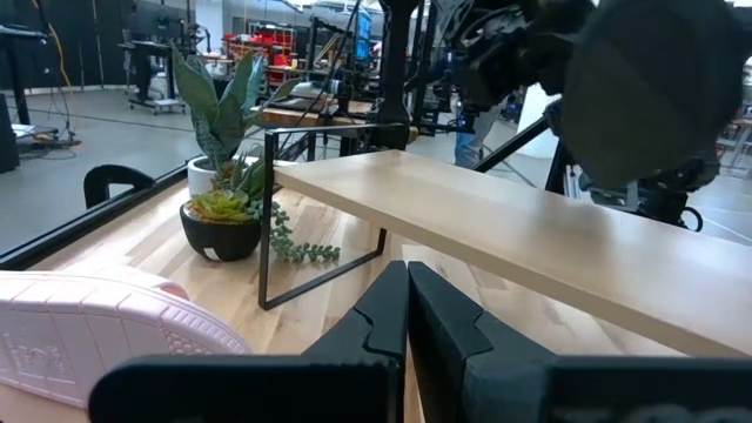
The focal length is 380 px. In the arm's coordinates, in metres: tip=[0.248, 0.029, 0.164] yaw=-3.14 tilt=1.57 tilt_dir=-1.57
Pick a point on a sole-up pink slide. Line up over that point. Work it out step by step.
Sole-up pink slide: at (82, 322)
Going straight down, the gripper lands at: (392, 405)
Offset right in the picture: about -0.183 m
Offset up in the picture: about 0.098 m
Picture right, in the arm's axes = (cos(yaw), sin(yaw)) = (cos(-3.14), sin(-3.14)) = (-1.000, -0.002)
Picture up, in the arm's axes = (-sin(yaw), cos(yaw)) = (0.002, -1.000)
Move = offset right * picture right + offset up * picture up = -0.183 * (-1.000, -0.002) + 0.098 * (0.002, -1.000) = (0.183, -0.098) m
New position = tip + move = (0.248, 0.029) + (0.183, -0.098) = (0.431, -0.069) m
Length of the move = sqrt(0.183^2 + (-0.098)^2) = 0.208 m
Already lined up (within 0.02 m)? 0.208 >= 0.02, so no
